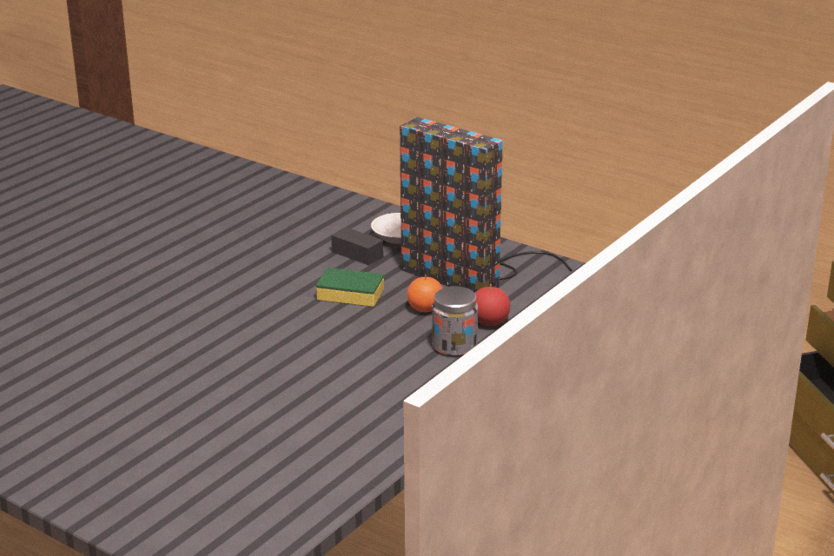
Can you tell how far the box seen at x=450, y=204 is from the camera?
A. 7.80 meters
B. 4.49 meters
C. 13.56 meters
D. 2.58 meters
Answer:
D
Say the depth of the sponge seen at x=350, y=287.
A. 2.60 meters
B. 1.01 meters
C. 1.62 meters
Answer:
A
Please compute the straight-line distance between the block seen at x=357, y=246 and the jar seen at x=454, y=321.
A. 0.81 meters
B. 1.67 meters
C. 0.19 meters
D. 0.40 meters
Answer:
D
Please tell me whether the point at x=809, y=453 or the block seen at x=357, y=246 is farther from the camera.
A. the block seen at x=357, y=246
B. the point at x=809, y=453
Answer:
B
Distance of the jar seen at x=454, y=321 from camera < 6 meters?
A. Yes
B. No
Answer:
A
